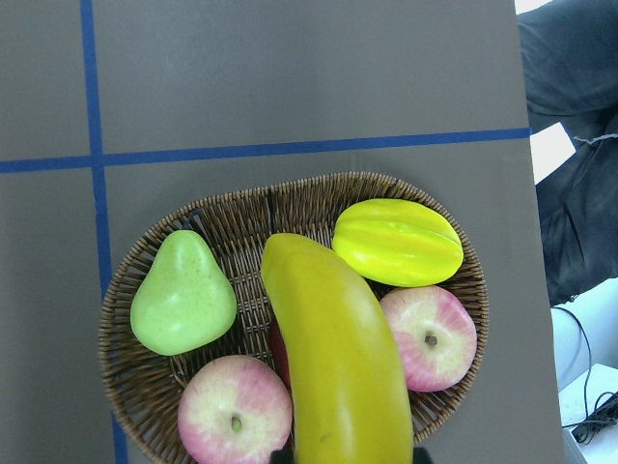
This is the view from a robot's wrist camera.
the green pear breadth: 74 mm
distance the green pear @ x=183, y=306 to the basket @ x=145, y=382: 83 mm
